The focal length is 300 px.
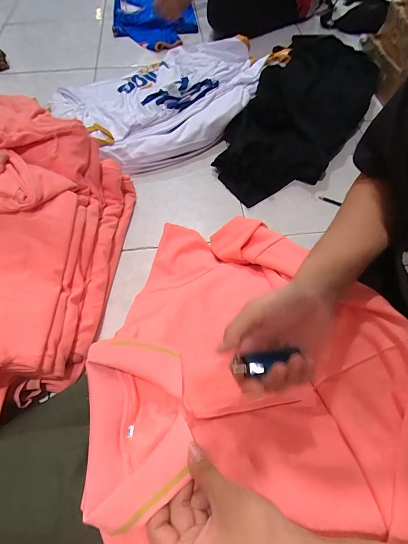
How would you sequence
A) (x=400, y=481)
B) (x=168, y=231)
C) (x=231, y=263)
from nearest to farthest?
(x=400, y=481) → (x=231, y=263) → (x=168, y=231)

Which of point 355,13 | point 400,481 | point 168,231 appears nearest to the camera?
point 400,481

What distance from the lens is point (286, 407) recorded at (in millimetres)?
363

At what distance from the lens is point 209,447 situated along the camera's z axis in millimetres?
334

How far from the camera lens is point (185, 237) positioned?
611mm

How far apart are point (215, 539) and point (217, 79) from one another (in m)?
1.029

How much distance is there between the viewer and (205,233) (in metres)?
0.716

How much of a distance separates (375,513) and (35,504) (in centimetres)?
36.2

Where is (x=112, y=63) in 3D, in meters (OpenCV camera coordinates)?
(-0.323, -0.737, 1.075)

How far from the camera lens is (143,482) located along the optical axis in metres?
0.290

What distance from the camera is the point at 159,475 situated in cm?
29.4

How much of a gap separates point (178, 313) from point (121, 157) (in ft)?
1.648

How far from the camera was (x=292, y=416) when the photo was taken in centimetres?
35.6

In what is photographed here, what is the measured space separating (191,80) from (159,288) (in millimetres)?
737

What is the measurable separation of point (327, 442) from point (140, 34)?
150.8 cm

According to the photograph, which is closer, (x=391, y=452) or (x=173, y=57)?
(x=391, y=452)

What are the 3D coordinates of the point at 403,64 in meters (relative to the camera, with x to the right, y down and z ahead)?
(0.572, -0.596, 0.864)

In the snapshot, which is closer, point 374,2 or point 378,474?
point 378,474

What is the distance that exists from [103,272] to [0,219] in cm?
18.7

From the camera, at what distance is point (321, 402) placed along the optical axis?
36.4 centimetres

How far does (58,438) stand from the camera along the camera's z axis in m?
0.383

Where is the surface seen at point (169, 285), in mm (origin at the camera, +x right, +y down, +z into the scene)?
(-59, 23, 528)

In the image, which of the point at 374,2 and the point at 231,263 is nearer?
the point at 231,263
